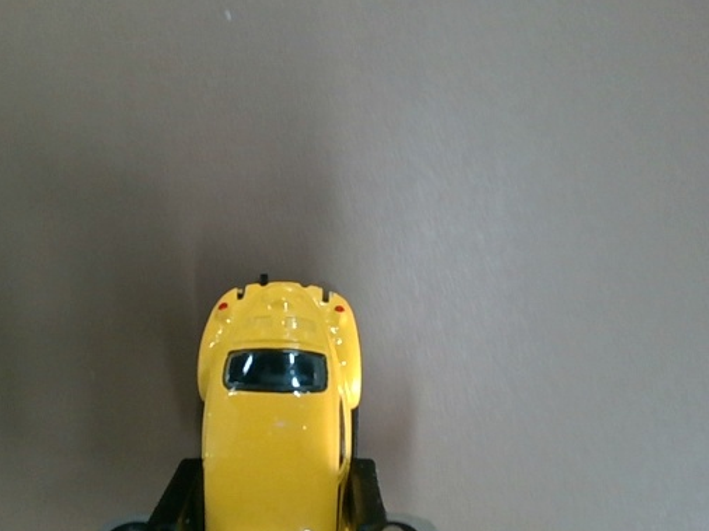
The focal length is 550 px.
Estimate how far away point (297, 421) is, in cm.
12.8
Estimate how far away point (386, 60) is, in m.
0.160
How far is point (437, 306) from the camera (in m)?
0.166
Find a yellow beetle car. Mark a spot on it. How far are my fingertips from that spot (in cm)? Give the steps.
Where the fingertips would meet: pixel (275, 488), depth ≈ 16.4 cm
Yellow beetle car: pixel (279, 367), depth ≈ 12.9 cm
Ahead = object depth − fingertip depth = 12.9 − 16.4 = -3.5 cm
Right of the fingertips ≈ 0.3 cm
Down from the fingertips ≈ -4.2 cm
Straight-line distance = √(ahead² + right² + down²) = √((-3.5)² + 0.3² + (-4.2)²) = 5.5 cm
